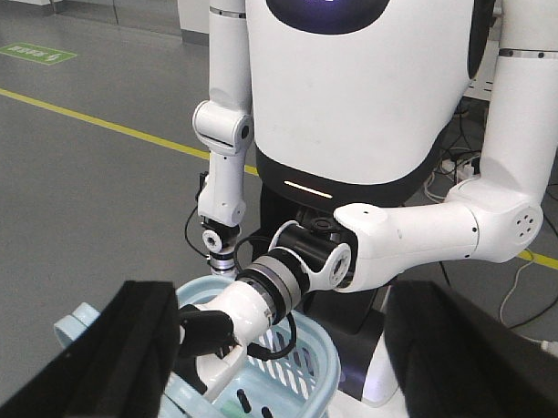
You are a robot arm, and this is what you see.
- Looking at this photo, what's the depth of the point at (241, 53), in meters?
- Around 0.718 meters.
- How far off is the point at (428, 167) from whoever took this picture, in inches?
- Looks like 24.5 inches.
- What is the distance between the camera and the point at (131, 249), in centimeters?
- Maybe 177.5 centimeters.
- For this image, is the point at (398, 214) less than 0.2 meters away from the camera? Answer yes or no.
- No.
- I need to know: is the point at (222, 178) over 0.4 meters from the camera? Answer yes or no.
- Yes.
